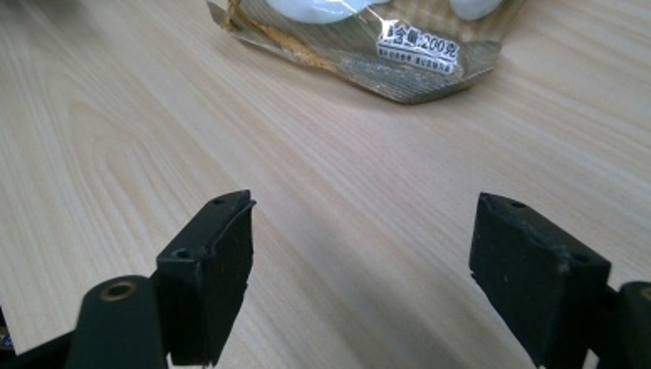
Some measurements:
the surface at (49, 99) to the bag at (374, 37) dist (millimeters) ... 194
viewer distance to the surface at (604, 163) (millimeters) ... 129
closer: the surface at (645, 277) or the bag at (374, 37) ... surface at (645, 277)
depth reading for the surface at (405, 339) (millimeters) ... 116
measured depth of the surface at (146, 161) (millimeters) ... 175
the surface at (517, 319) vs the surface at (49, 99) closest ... surface at (517, 319)
